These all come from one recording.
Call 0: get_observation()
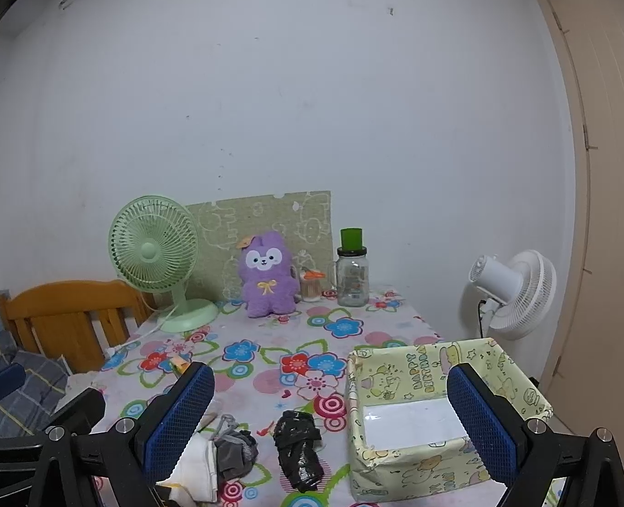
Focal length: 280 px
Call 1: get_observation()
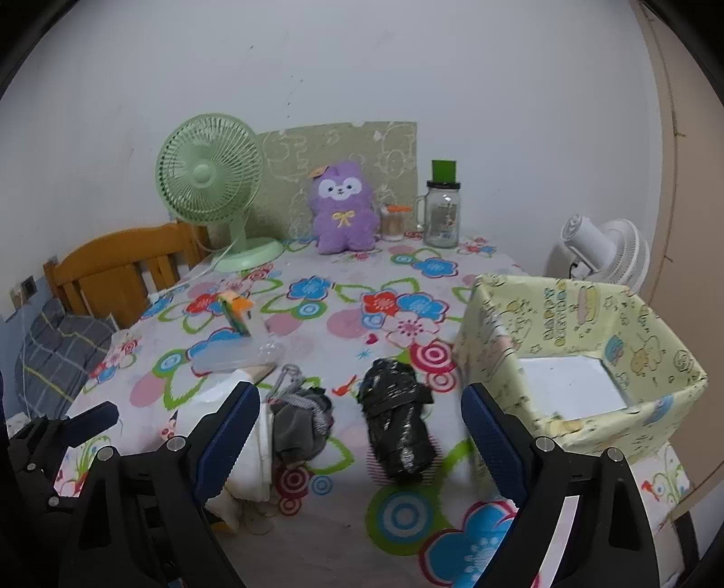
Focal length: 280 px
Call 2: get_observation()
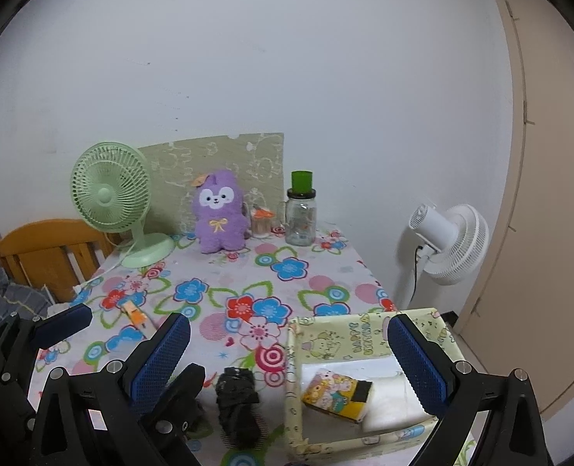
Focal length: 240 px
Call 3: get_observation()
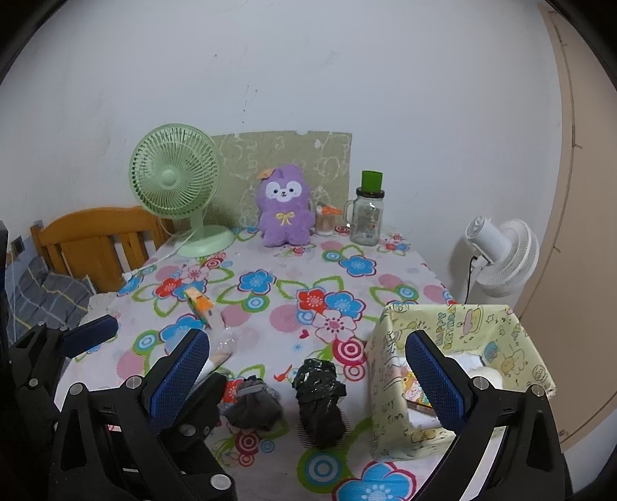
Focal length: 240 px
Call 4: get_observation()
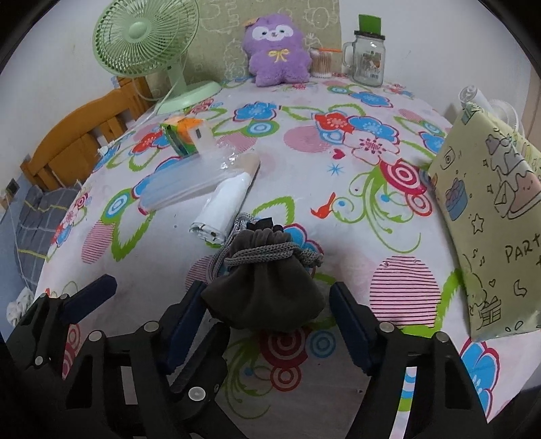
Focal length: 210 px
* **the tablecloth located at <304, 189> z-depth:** 17cm
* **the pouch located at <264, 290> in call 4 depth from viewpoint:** 10cm
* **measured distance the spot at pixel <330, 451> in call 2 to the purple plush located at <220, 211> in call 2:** 55cm
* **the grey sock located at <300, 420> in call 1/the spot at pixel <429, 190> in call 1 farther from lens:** the spot at pixel <429, 190> in call 1
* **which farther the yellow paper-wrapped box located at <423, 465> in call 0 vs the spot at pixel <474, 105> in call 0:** the spot at pixel <474, 105> in call 0
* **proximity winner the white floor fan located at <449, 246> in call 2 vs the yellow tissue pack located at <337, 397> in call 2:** the yellow tissue pack
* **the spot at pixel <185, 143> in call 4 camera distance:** 19cm
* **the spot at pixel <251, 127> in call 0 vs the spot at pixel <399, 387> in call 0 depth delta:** 39cm
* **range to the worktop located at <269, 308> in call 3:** 40cm
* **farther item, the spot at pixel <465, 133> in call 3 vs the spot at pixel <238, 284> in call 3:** the spot at pixel <465, 133> in call 3
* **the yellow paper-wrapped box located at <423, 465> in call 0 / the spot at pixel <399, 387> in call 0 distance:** 15cm
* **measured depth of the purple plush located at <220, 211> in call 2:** 58cm
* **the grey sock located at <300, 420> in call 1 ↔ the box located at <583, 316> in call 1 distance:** 28cm
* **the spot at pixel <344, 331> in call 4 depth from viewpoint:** 9cm
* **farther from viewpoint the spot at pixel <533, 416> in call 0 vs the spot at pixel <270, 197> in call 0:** the spot at pixel <270, 197> in call 0
